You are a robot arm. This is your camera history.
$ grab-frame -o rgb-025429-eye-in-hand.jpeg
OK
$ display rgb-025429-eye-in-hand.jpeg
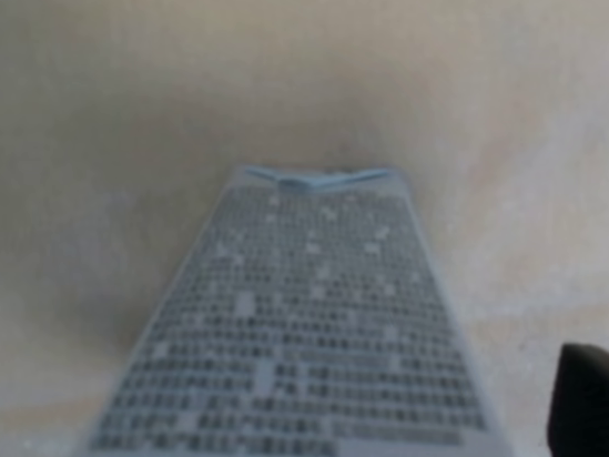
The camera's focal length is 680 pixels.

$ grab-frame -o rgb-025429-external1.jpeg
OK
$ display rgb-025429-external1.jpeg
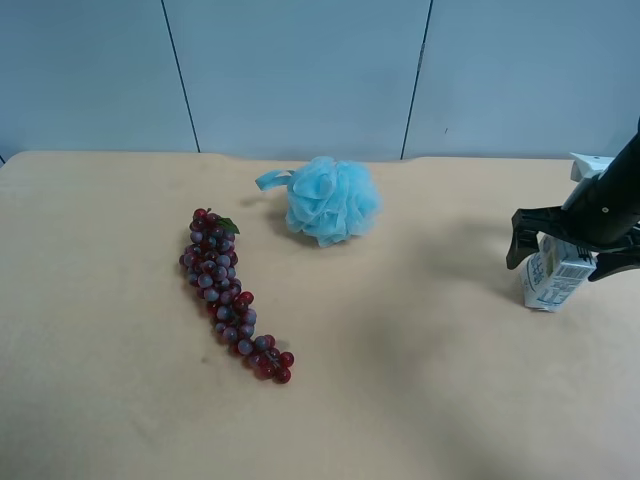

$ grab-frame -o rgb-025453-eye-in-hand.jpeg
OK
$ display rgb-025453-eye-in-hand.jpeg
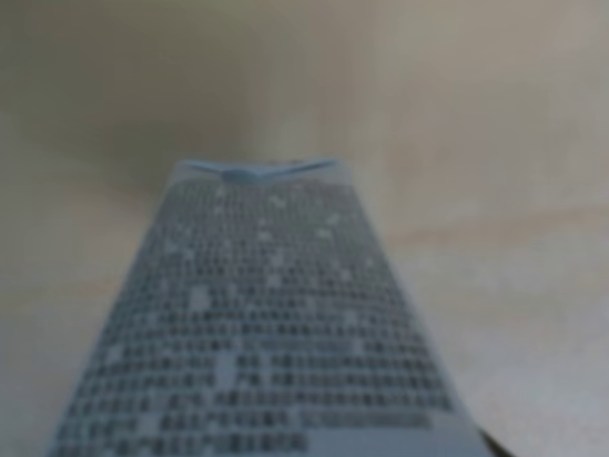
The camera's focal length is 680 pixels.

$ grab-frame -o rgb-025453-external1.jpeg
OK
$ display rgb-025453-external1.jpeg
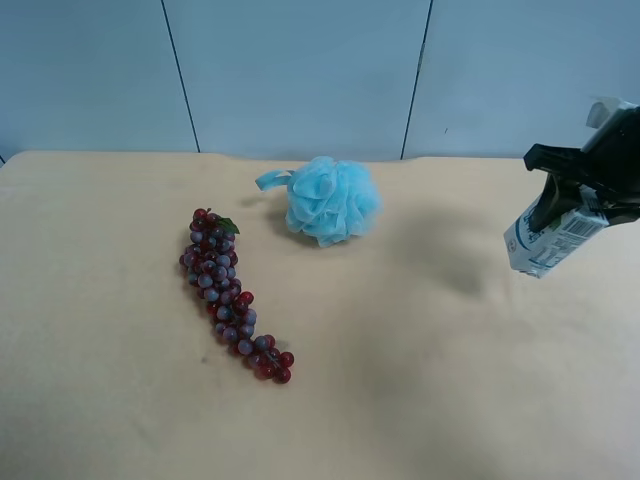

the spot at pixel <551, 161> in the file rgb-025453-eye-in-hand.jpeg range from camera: 8.7 inches
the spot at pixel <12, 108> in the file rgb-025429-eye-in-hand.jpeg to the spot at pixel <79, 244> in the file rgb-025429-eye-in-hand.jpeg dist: 1.4 inches
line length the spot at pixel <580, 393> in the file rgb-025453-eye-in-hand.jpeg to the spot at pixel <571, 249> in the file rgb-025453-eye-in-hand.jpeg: 2.2 inches
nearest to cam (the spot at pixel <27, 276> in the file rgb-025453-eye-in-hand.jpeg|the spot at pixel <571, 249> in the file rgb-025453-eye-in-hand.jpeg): the spot at pixel <571, 249> in the file rgb-025453-eye-in-hand.jpeg
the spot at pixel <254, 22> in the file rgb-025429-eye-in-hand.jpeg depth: 6.1 inches
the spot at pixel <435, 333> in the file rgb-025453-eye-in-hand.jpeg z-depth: 9.8 inches
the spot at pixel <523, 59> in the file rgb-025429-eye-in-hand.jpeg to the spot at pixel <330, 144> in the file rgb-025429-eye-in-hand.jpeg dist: 1.9 inches
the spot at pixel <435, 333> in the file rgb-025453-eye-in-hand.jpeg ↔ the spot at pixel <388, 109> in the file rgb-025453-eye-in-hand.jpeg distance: 3.3 inches
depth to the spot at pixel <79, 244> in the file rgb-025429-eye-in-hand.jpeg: 6.7 inches
